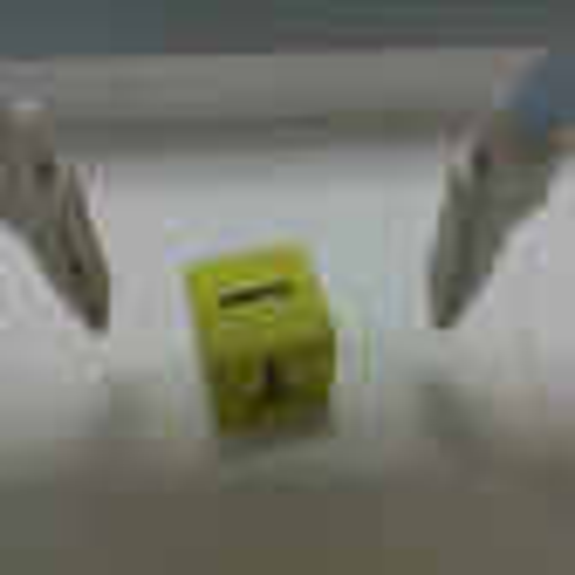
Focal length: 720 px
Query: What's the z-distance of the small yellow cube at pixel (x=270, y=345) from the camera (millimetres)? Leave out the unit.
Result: 174
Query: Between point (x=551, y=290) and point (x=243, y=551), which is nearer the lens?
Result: point (x=243, y=551)
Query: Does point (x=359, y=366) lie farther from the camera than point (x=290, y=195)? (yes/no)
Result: No.
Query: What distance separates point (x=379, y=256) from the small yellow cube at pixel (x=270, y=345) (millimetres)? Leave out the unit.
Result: 77
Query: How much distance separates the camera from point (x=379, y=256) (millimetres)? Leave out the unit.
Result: 238
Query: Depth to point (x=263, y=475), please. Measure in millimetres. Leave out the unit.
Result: 191
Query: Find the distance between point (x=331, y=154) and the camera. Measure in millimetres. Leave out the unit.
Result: 270
